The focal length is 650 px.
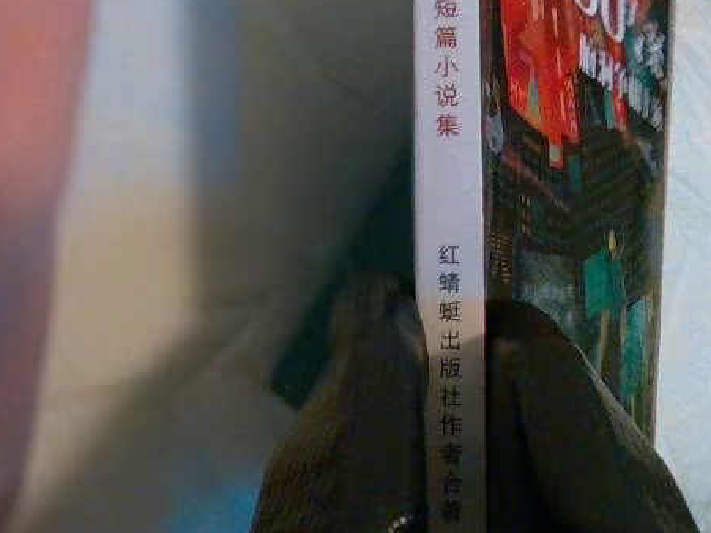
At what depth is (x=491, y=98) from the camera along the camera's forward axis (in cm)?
10.4

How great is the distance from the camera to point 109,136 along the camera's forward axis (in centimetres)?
10.8

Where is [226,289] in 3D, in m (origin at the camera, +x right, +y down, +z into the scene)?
(-0.024, 0.004, 0.120)

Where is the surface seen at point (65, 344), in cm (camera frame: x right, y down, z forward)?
(-4.4, 1.2, 9.9)

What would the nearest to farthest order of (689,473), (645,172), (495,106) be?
1. (495,106)
2. (645,172)
3. (689,473)

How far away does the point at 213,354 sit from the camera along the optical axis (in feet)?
0.38

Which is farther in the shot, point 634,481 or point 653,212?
point 653,212

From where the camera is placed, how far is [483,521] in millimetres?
83

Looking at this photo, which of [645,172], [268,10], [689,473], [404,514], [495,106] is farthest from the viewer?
[689,473]

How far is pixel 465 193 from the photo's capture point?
86mm

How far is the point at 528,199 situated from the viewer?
12.1 cm

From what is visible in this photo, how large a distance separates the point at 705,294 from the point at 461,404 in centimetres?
21.0

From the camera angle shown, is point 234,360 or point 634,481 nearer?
point 634,481

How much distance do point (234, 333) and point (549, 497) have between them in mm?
73

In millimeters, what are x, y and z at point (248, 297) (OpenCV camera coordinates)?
(-20, 6, 123)

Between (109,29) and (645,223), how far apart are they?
0.15m

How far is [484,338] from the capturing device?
84 millimetres

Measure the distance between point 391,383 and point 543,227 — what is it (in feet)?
0.22

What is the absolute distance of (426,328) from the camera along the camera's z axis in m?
0.08

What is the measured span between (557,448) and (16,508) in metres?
0.07

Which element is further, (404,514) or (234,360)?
(234,360)

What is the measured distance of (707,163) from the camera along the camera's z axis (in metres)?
0.28
